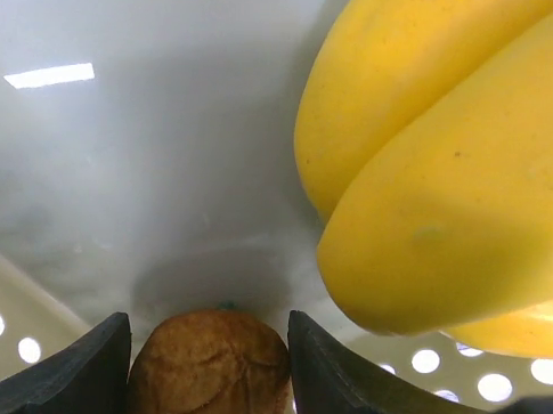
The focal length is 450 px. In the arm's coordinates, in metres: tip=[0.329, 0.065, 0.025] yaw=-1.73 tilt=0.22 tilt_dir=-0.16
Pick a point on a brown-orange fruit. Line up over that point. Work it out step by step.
Brown-orange fruit: at (209, 378)
Where the gripper would land: (210, 320)
Error right in the image ≈ 0.000 m
Error up in the image ≈ 0.004 m
Image right, in the arm's axes = (cos(yaw), sin(yaw)) = (cos(-1.73), sin(-1.73)) = (-0.159, -0.987)
Image up, in the arm's axes = (-sin(yaw), cos(yaw)) = (0.987, -0.159)
Move = error right × image right + error up × image up = 0.000 × (-0.159, -0.987) + 0.004 × (0.987, -0.159) = (0.004, -0.001) m
Target = tip + move = (0.329, 0.065) + (0.004, -0.001) = (0.333, 0.064) m
Length of the move = √(0.004² + (-0.001)²) = 0.004 m
Lined up before moving (within 0.02 m)? 0.004 < 0.02, so yes
